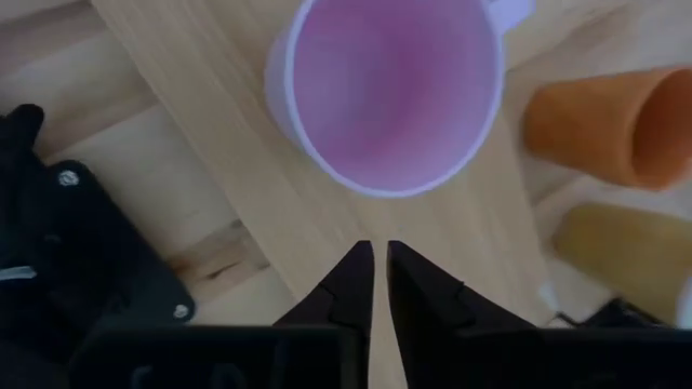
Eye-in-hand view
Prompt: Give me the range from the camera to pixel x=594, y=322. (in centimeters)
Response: ~44.0 cm

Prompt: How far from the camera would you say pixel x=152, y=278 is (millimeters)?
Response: ~226 mm

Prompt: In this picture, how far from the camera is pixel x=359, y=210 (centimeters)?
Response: ~23.8 cm

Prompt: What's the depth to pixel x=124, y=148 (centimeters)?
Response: ~21.9 cm

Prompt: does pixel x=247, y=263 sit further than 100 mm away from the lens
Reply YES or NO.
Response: YES

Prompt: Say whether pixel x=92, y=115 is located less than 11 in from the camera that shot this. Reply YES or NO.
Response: YES

